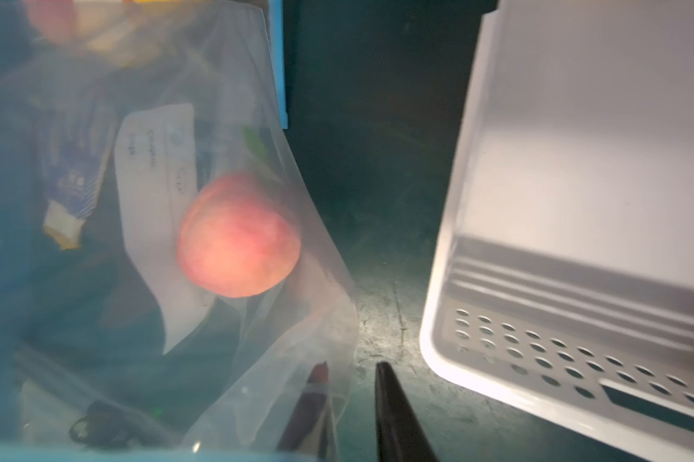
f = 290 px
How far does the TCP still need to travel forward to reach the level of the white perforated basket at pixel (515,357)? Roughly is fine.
Approx. 5cm.

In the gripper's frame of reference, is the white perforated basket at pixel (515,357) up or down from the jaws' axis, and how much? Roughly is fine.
Down 5cm.

